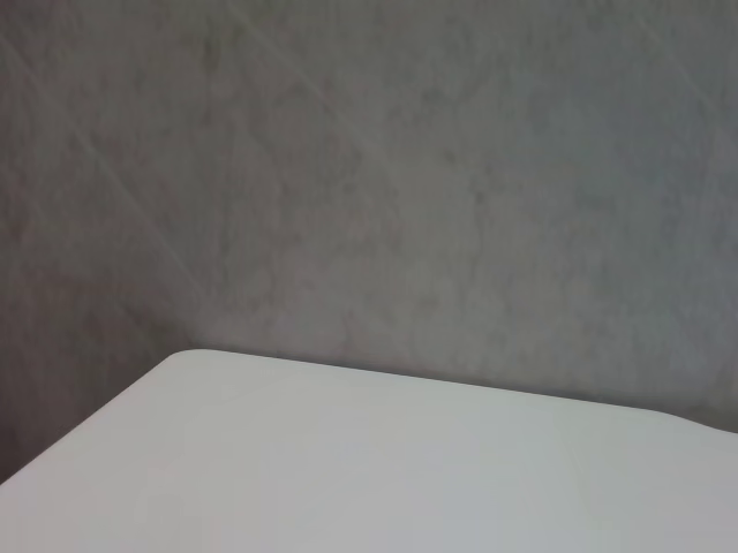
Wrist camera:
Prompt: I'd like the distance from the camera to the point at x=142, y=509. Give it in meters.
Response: About 0.386 m.

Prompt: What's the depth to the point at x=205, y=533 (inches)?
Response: About 14.6 in.

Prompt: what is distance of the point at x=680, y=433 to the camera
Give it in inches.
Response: About 20.3 in.

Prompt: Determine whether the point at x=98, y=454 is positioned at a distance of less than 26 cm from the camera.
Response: No.

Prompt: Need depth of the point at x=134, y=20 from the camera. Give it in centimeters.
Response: About 55.4 cm.

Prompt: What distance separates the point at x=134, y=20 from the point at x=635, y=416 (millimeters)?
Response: About 493 mm.

